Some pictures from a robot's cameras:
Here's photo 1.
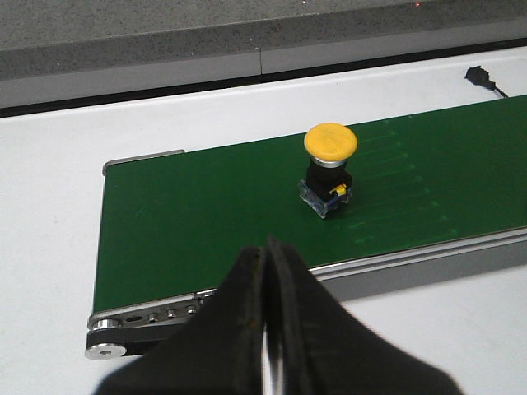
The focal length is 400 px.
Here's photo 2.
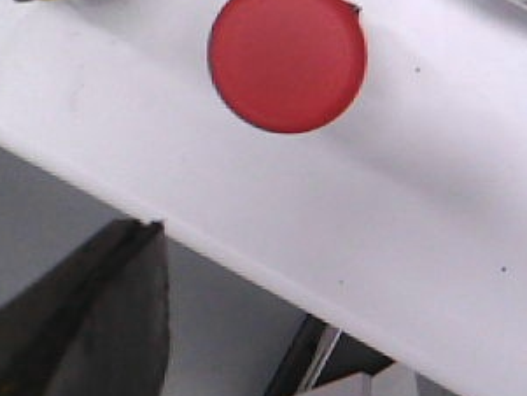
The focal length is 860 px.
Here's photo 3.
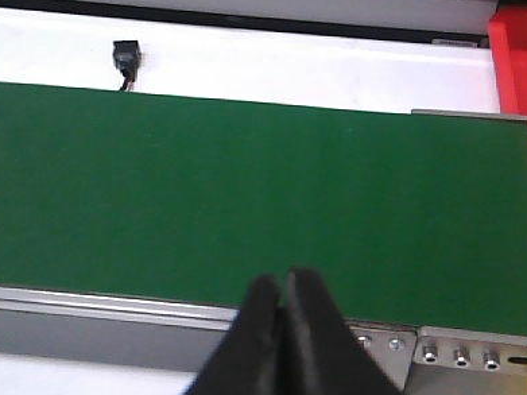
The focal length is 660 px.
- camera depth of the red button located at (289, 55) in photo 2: 204 mm
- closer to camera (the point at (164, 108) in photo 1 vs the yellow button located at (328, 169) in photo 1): The yellow button located at (328, 169) in photo 1
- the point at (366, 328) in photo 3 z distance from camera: 319 mm
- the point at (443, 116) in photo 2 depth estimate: 276 mm
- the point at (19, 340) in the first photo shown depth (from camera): 355 mm
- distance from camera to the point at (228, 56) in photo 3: 562 mm
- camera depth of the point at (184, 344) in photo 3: 357 mm
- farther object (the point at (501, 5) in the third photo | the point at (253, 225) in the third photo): The point at (501, 5) in the third photo
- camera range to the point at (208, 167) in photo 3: 384 mm
